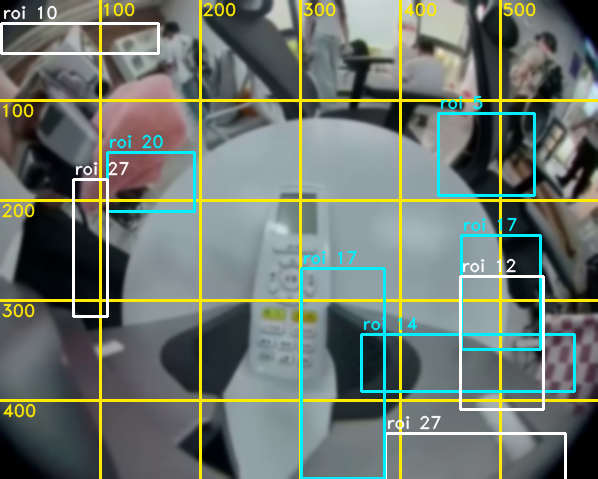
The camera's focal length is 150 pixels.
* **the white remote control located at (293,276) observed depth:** 9.8cm
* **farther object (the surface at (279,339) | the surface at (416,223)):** The surface at (416,223)
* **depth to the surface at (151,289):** 14.4cm
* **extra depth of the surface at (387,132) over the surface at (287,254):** 10.7cm
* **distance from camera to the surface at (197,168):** 22.3cm
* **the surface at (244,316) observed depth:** 8.4cm
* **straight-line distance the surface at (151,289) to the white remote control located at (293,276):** 19.0cm
